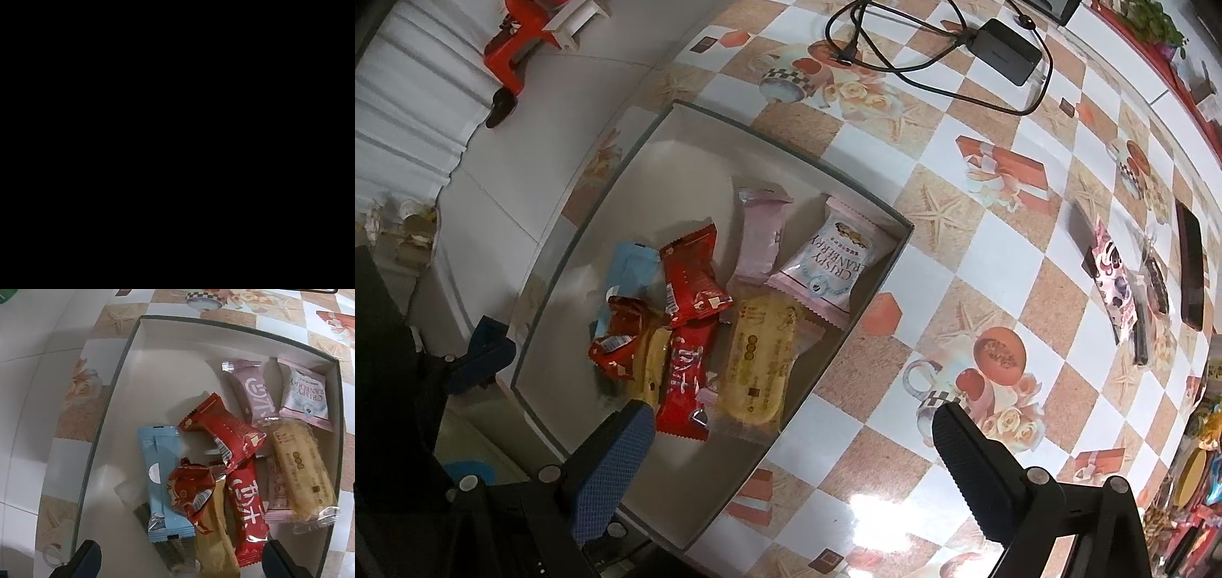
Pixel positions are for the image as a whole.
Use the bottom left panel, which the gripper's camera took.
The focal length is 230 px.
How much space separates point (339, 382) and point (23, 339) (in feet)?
4.776

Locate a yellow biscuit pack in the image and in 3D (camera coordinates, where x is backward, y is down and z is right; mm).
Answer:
(303, 469), at (-165, 24, 100)

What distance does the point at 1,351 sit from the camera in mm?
1069

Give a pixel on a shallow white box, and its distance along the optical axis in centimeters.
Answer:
(186,348), 24.1 centimeters

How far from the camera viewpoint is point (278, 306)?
0.838 feet

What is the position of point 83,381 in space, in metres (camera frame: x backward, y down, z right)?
(-0.247, -0.063, -0.105)

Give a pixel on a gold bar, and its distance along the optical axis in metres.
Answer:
[217,537], 0.167 metres

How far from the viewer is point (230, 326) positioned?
0.212 m

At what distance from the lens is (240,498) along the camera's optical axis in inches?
6.76

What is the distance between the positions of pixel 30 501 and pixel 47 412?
0.385 m

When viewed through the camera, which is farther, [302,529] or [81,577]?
[302,529]

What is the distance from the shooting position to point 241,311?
0.255 m

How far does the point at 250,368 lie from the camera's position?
0.223 m

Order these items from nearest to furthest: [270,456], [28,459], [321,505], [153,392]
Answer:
[321,505] → [270,456] → [153,392] → [28,459]

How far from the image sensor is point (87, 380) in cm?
24.6

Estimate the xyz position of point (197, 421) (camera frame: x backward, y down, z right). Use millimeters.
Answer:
(-200, -11, 17)

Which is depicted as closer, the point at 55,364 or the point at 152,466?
the point at 152,466

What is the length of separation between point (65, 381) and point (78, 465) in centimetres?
86.3

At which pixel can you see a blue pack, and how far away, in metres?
(161,481), 0.185 metres

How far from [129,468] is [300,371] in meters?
0.200

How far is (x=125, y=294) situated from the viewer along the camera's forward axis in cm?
28.3
